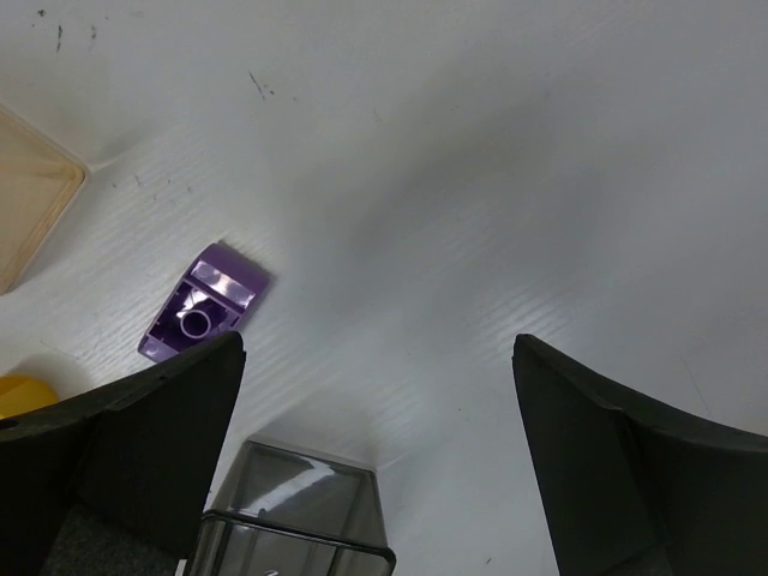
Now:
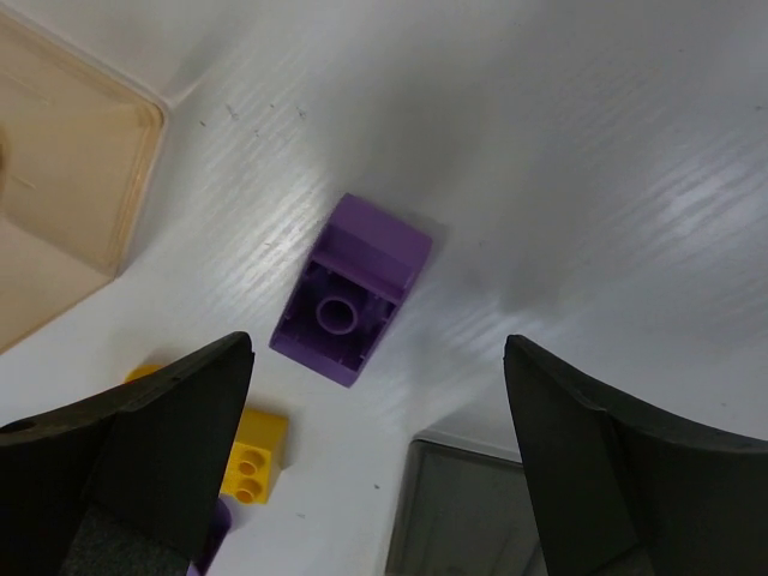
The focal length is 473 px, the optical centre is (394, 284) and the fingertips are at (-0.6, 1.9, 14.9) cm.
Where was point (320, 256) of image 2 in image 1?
[190, 280]
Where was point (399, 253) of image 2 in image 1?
[247, 284]
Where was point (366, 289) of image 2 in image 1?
[220, 306]
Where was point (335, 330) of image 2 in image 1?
[192, 335]
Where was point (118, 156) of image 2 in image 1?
[37, 198]
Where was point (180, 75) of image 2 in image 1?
[104, 151]
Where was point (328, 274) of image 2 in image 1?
[194, 293]
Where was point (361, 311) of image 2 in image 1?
[214, 322]
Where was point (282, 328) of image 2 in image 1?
[152, 331]
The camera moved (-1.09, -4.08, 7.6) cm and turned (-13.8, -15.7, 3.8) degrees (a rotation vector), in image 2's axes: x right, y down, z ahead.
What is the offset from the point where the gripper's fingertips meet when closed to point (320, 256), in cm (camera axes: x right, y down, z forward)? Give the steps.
In image 1: (190, 280)
Lens distortion: small
With the camera's turn undone = (190, 280) rotated by (13.8, 15.7, -3.8) degrees = (324, 177)
Shift in y = 177 - 256 = -79 px
Pixels from centre = 177 - 284 = -107 px
Depth = (focal length × move down - pixels from centre × move ahead) / shift = (473 × (-4.08) - (-107) × 7.6) / (-79) = (-1929.84 - (-813.2)) / (-79) = -1116.64 / (-79) = 14.1 cm
Right of the camera = (x - centre x) × depth / focal length = (320 - 394) × 14.1 / 473 = -2.2 cm
Down from the camera = (y - centre y) × depth / focal length = (256 - 284) × 14.1 / 473 = -0.8 cm
Offset = (right, down, depth) - fingertips = (-2.2, -0.8, 14.1) - (-0.6, 1.9, 14.9) = (-1.6, -2.7, -0.8) cm
If I closed now, would that point be between the fingertips? no
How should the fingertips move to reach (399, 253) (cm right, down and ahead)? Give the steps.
In image 1: (247, 284)
Lens distortion: small
With the camera's turn undone = (247, 284) rotated by (13.8, 15.7, -3.8) degrees = (376, 175)
Shift in y = 175 - 253 = -78 px
Pixels from centre = 175 - 284 = -109 px
Depth = (focal length × move down - pixels from centre × move ahead) / shift = (473 × (-4.08) - (-109) × 7.6) / (-78) = (-1929.84 - (-828.4)) / (-78) = -1101.44 / (-78) = 14.1 cm
Right of the camera = (x - centre x) × depth / focal length = (399 - 394) × 14.1 / 473 = 0.1 cm
Down from the camera = (y - centre y) × depth / focal length = (253 - 284) × 14.1 / 473 = -0.9 cm
Offset = (right, down, depth) - fingertips = (0.1, -0.9, 14.1) - (-0.6, 1.9, 14.9) = (0.7, -2.8, -0.8) cm
If I closed now, would that point be between the fingertips? no
